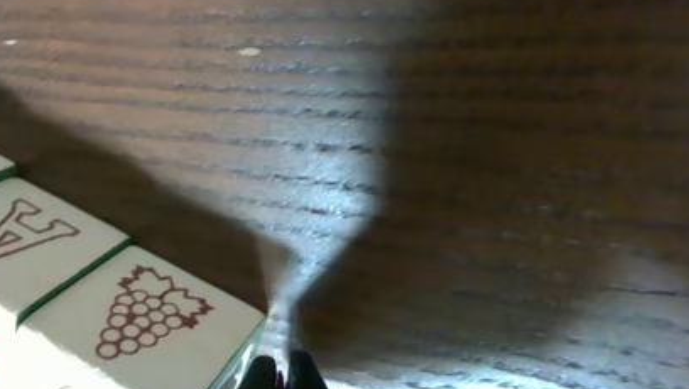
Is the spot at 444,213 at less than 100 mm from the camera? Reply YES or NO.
YES

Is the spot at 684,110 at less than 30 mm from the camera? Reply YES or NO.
NO

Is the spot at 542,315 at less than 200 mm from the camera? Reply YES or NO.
YES

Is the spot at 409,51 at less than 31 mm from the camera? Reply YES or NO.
NO

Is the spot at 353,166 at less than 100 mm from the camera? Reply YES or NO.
YES

